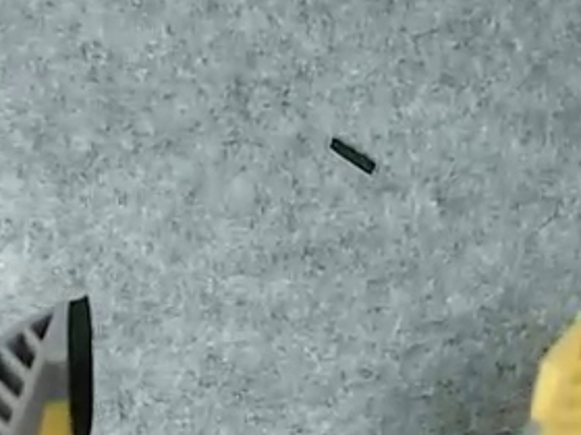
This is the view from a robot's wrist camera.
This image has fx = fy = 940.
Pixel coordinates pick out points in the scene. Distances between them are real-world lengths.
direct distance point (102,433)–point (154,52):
4 inches
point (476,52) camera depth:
9 inches
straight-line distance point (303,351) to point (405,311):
1 inch
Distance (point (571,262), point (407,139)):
2 inches
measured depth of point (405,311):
10 inches
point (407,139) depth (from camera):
10 inches
